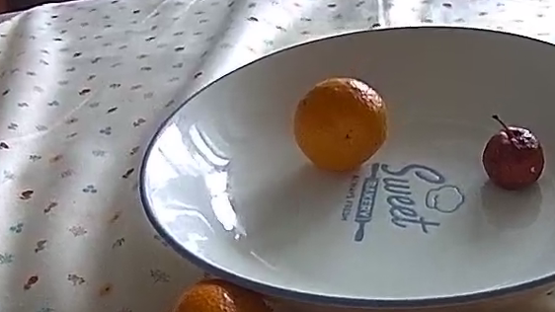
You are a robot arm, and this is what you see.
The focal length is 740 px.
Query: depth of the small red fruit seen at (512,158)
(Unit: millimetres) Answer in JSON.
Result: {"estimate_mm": 286}
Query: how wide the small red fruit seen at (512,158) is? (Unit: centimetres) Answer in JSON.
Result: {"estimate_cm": 2.5}
